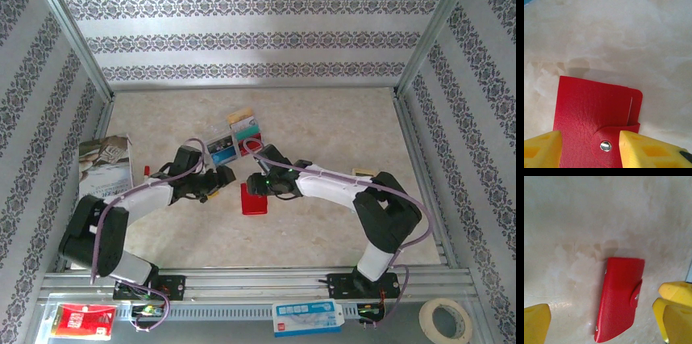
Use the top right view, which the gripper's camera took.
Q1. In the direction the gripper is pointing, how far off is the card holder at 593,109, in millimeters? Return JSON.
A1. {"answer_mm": 35}

